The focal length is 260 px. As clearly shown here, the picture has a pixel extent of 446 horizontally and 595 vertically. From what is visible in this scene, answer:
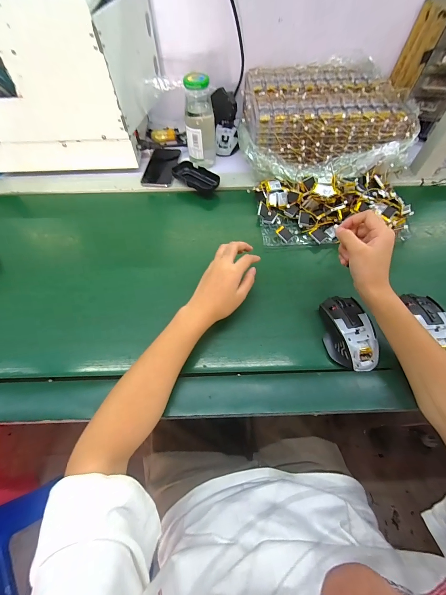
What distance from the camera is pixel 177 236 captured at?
0.768 m

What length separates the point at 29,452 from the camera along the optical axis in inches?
40.58

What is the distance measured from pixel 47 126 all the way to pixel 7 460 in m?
1.176

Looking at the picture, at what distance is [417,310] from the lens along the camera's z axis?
15.20 inches

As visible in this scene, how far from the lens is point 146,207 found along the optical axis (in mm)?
714

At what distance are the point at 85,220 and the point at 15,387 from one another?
442 millimetres

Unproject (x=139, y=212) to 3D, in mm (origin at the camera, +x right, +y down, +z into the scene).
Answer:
(-232, -236, 714)

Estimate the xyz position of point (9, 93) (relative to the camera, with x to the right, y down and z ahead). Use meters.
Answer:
(-0.424, -0.403, 0.507)

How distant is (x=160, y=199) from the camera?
0.719 meters

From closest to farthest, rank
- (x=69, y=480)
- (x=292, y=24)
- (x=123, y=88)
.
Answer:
(x=69, y=480)
(x=123, y=88)
(x=292, y=24)

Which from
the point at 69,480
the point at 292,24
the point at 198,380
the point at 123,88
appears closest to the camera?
the point at 69,480

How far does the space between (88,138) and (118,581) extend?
0.683 metres

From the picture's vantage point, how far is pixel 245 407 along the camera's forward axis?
1.120 feet

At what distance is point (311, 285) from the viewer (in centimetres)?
45.6

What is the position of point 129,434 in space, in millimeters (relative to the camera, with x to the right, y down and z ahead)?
(-108, 158, 296)

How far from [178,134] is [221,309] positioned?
547 millimetres

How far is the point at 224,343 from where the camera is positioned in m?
0.392

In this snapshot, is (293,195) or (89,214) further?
(89,214)

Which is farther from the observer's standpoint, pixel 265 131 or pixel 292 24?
pixel 292 24

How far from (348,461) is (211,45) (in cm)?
139.4

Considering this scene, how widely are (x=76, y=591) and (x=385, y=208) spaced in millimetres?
642

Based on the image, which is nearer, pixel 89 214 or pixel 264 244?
pixel 264 244

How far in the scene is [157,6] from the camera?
0.545 m
